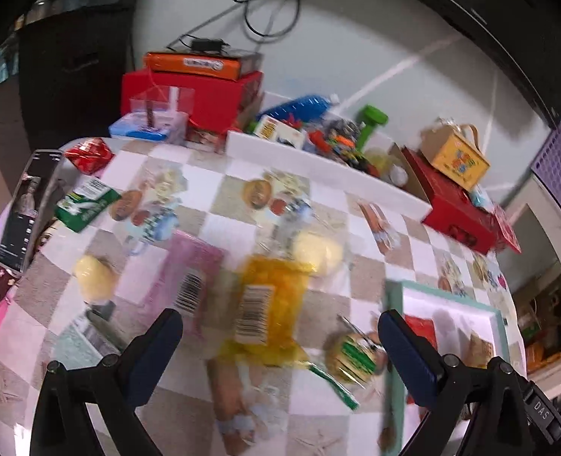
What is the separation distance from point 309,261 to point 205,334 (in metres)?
0.121

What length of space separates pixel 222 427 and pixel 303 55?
71.3cm

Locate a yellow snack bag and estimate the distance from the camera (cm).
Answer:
(270, 288), 18.2 cm

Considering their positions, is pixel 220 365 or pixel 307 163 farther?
pixel 307 163

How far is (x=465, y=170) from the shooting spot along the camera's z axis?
1.693 feet

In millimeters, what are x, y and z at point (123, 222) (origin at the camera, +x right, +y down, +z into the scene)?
(-183, -10, 227)

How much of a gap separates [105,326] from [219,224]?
169 mm

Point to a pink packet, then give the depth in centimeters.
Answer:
[189,276], 17.6 centimeters

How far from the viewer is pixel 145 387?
57mm

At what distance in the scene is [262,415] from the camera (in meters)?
0.146

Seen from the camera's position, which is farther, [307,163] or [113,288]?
[307,163]

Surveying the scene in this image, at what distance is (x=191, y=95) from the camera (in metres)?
0.399

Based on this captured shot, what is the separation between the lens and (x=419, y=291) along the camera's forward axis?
263mm

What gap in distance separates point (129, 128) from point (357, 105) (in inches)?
22.24

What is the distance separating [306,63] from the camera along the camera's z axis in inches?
19.57

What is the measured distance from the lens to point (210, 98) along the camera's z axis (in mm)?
407

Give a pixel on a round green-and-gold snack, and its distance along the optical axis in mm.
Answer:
(352,357), 181 mm

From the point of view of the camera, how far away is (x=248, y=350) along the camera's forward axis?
0.160m

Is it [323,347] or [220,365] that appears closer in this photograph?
[220,365]

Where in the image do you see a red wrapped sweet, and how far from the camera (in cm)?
(89, 155), 23.3 cm

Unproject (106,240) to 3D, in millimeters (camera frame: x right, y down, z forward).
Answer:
(-193, 10, 206)

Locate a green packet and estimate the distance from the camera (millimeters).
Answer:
(85, 204), 192 millimeters
